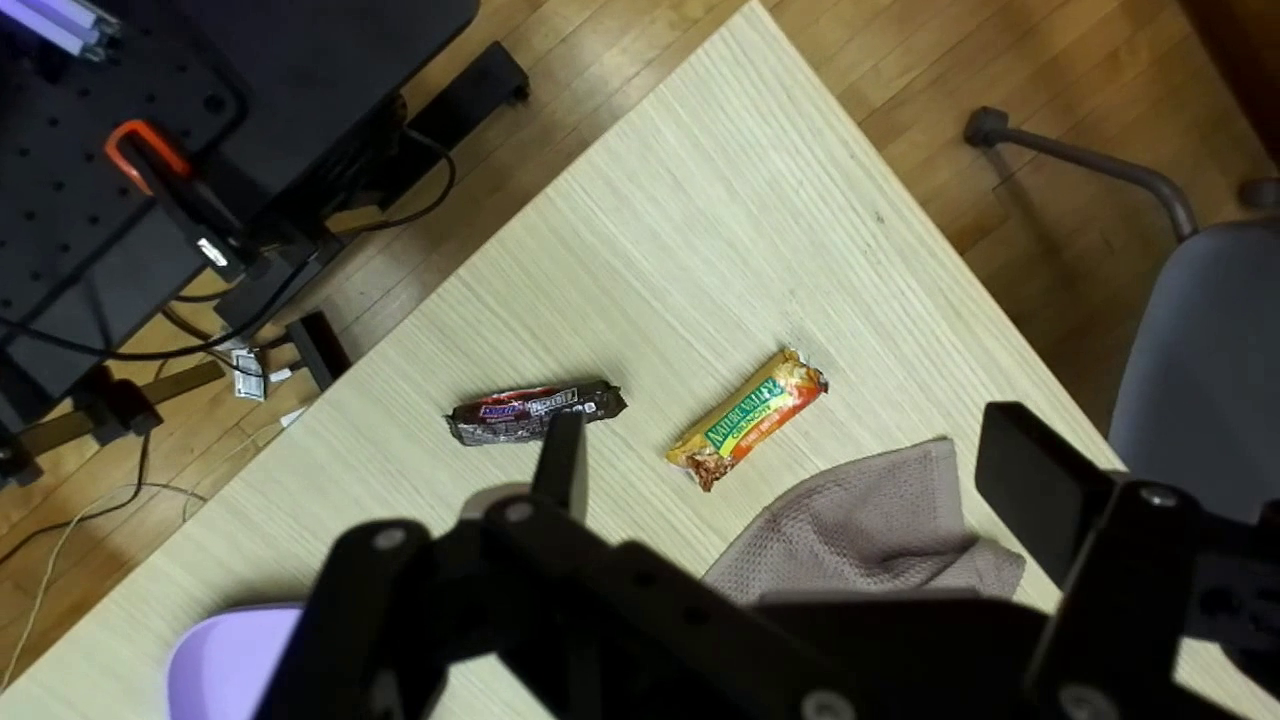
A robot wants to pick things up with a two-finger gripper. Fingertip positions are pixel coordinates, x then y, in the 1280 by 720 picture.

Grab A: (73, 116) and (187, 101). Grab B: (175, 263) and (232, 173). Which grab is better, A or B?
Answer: B

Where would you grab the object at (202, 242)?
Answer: [[121, 201], [232, 187]]

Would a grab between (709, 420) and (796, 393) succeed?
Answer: No

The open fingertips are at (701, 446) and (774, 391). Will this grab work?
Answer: No

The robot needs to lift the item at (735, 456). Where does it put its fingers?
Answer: [[718, 388], [768, 442]]

